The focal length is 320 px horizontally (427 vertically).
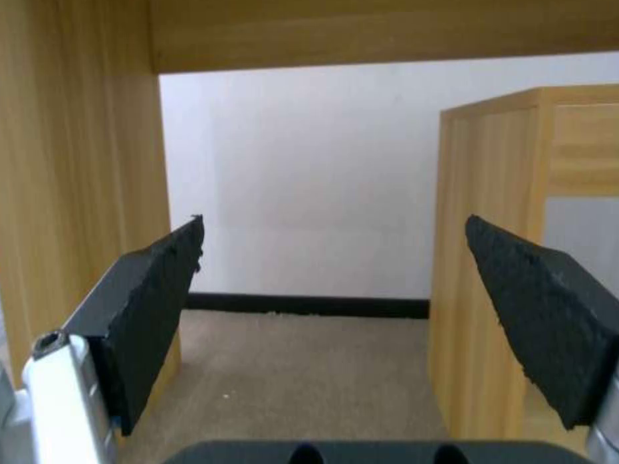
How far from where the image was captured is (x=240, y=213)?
1050 mm

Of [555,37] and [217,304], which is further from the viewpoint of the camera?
[217,304]

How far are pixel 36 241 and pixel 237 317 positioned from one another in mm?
663

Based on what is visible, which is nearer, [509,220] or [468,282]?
[509,220]

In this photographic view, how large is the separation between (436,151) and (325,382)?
1.902 ft

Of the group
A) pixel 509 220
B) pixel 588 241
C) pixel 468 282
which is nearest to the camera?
pixel 509 220

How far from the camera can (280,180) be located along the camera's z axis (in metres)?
1.016

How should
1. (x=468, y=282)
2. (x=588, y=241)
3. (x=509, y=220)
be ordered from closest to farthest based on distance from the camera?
(x=509, y=220)
(x=468, y=282)
(x=588, y=241)

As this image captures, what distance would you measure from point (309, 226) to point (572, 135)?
2.460 feet

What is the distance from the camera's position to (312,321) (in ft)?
3.339

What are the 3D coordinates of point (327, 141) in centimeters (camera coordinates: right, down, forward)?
(5.5, -20.4, 97.7)

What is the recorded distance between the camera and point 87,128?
53.3 centimetres

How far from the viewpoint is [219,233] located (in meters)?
1.071

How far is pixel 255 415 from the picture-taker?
0.691 meters

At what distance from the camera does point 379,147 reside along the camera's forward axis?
0.960 m

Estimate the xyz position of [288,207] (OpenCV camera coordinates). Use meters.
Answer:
(-0.064, -0.056, 1.026)

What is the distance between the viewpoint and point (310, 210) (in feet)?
3.341

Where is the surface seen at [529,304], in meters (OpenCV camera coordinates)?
(0.062, 0.015, 0.091)

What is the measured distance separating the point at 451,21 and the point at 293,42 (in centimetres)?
32.2

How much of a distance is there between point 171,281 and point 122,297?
0.019m

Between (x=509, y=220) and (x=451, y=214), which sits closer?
(x=509, y=220)

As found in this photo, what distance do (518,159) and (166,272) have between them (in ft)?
1.327

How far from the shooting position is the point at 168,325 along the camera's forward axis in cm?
9.7
